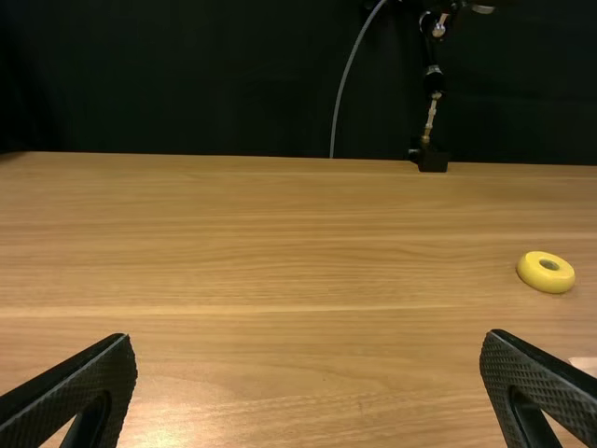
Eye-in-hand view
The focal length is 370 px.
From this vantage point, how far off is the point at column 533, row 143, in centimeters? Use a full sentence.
The point at column 533, row 143 appears at a camera distance of 74.9cm.
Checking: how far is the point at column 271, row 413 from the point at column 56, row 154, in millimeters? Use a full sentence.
The distance from the point at column 271, row 413 to the point at column 56, row 154 is 545mm.
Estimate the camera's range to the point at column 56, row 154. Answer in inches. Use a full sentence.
The point at column 56, row 154 has a depth from the camera of 22.2in.
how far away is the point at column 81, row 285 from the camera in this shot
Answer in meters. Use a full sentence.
The distance between the lens and the point at column 81, row 285 is 0.318m.
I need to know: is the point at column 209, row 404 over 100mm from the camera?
Yes.
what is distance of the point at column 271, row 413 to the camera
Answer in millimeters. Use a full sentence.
Seen from the camera, the point at column 271, row 413 lies at a depth of 230mm.
